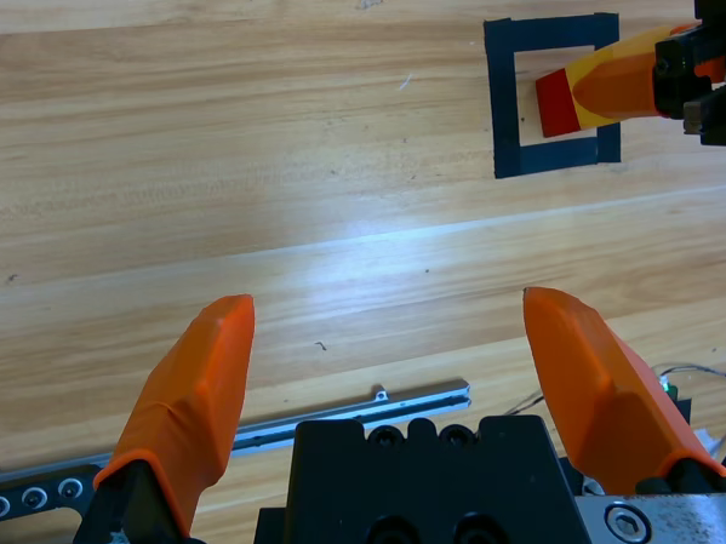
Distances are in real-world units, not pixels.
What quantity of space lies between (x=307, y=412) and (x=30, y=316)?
0.183 meters

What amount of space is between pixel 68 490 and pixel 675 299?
0.454 metres

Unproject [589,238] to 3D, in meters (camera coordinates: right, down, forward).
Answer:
(0.170, -0.025, 0.357)

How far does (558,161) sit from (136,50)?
0.284 meters

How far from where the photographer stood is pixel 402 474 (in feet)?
0.231

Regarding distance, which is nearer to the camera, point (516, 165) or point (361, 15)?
point (361, 15)

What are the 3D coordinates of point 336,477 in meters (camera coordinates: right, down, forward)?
(-0.004, 0.031, 0.071)

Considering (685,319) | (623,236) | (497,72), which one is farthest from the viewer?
(685,319)

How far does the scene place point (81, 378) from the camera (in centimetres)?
29.6

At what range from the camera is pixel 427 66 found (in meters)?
0.313

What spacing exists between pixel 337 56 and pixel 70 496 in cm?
31.4

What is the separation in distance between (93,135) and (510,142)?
0.267m

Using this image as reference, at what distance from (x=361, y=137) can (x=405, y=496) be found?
27.2 cm

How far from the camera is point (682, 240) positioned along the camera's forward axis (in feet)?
1.230

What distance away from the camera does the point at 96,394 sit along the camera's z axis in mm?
299

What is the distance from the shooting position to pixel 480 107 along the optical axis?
0.325 meters

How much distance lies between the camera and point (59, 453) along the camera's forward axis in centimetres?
30.0

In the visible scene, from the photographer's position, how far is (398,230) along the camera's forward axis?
0.326 metres

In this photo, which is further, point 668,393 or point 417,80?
point 668,393

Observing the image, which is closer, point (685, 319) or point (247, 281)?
point (247, 281)

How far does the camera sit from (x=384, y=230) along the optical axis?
0.324 meters

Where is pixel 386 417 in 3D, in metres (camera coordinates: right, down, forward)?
(0.016, 0.101, 0.329)

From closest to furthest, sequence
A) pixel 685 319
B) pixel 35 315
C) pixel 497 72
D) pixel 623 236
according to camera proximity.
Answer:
pixel 35 315 < pixel 497 72 < pixel 623 236 < pixel 685 319
